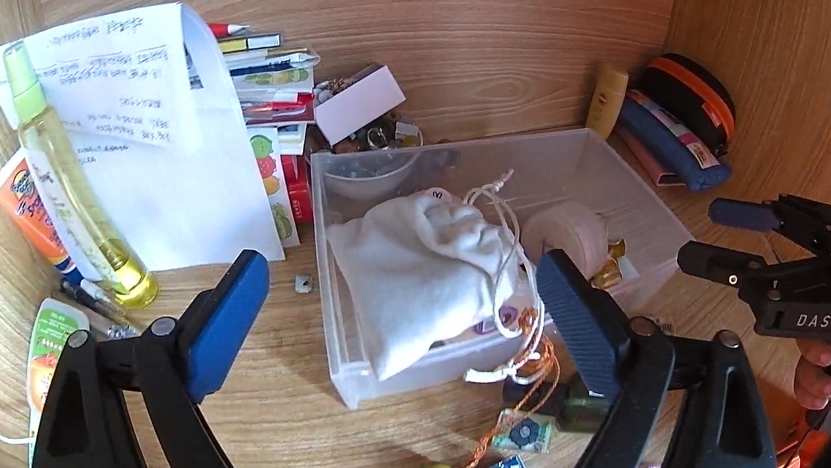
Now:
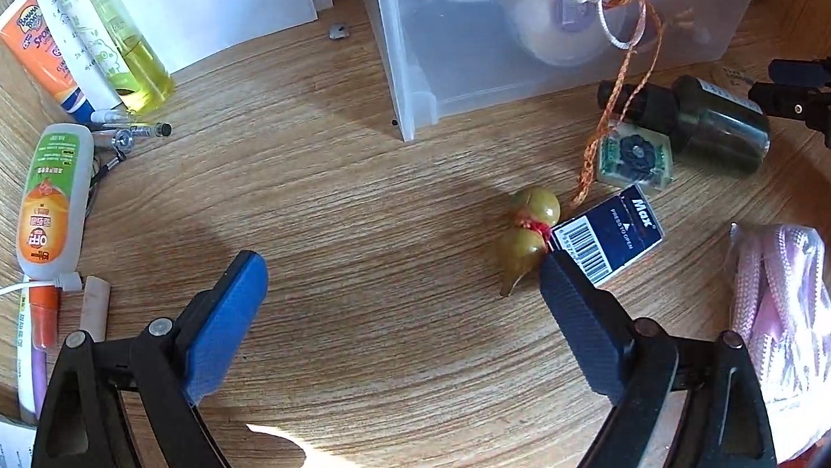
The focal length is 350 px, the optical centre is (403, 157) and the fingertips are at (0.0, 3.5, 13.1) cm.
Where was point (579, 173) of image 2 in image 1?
[475, 447]
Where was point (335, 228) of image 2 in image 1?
[299, 463]
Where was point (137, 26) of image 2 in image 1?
[121, 231]
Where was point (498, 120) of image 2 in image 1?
[422, 397]
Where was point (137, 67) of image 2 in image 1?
[125, 278]
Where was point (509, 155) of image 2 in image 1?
[426, 426]
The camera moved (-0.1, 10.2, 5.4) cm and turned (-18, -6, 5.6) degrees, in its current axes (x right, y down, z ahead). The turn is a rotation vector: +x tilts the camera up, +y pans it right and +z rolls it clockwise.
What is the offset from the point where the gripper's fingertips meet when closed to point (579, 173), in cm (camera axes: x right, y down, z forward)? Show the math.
Same point in image 1: (475, 447)
Lens distortion: too large to triangulate
Depth by eye ≈ 14.0 cm
Right of the camera ≈ 7.8 cm
Down from the camera ≈ 0.7 cm
From the fingertips = (right, down, depth) - fingertips = (7.8, 0.7, 14.0) - (0.0, 3.5, 13.1) = (7.8, -2.8, 0.9) cm
Between the fingers? no
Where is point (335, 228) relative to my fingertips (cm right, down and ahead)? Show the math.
Same point in image 1: (299, 463)
Lens distortion: too large to triangulate
Depth by eye ≈ 13.9 cm
Right of the camera = (x - centre x) · depth / focal length = (335 - 403) · 13.9 / 350 = -2.7 cm
Down from the camera = (y - centre y) · depth / focal length = (228 - 157) · 13.9 / 350 = 2.8 cm
From the fingertips = (right, down, depth) - fingertips = (-2.7, 2.8, 13.9) - (0.0, 3.5, 13.1) = (-2.7, -0.7, 0.8) cm
Between the fingers? maybe
